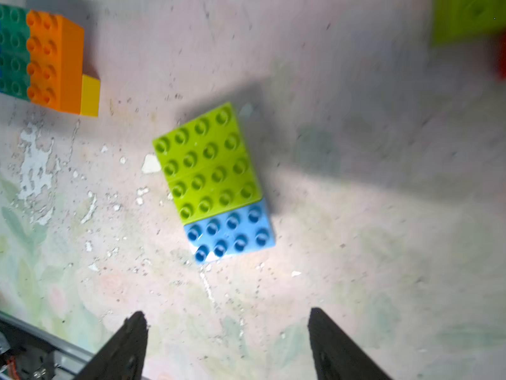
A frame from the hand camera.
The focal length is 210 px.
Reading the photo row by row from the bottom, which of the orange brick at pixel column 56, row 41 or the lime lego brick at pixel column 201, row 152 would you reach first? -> The lime lego brick.
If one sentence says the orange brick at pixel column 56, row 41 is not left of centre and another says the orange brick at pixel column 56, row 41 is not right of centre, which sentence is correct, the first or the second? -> The second.
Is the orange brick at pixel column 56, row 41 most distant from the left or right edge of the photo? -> Right.
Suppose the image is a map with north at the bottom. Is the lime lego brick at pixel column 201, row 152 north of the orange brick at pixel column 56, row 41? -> Yes.
